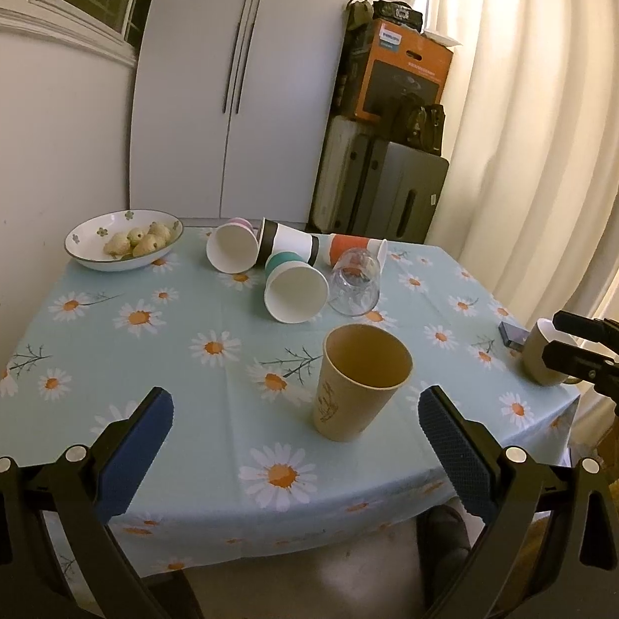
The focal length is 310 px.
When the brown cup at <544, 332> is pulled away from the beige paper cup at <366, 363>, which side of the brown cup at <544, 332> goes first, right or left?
right
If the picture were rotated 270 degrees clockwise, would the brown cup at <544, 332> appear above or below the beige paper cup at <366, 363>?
above
